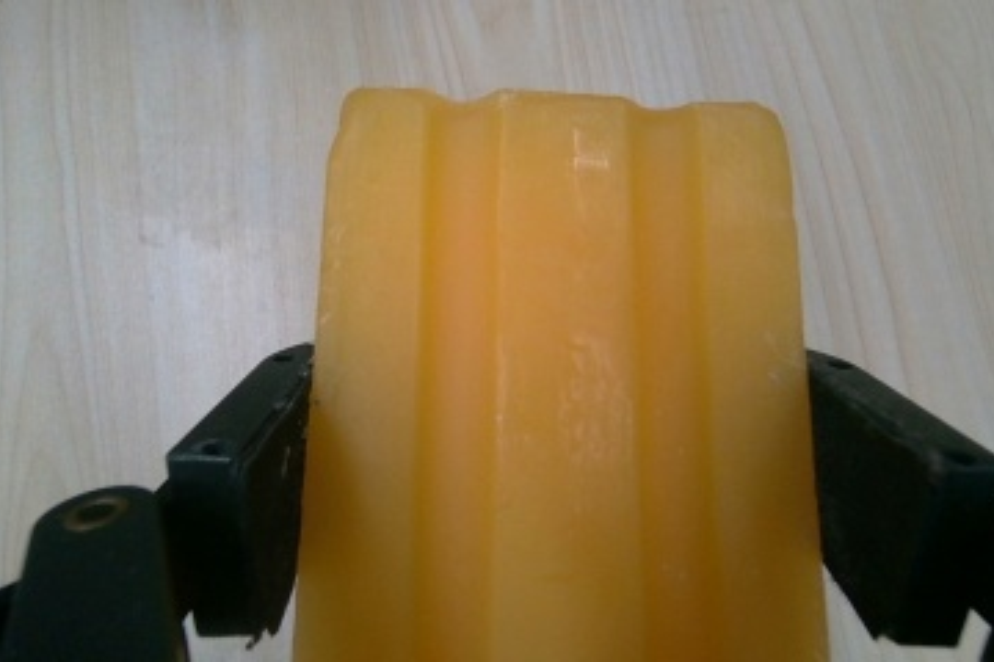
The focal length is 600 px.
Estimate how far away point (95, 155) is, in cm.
21.4
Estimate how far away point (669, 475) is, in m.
0.077
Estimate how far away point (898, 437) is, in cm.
6.7
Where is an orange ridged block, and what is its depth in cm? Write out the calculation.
Position in the image: (561, 497)
Endpoints: (316, 376), (804, 376)
Size in the image = 804 - 316 = 488 px
Actual size ~ 6.6 cm
Distance = focal length * actual size / size in the image = 600 * 6.6 / 488 = 8.1 cm
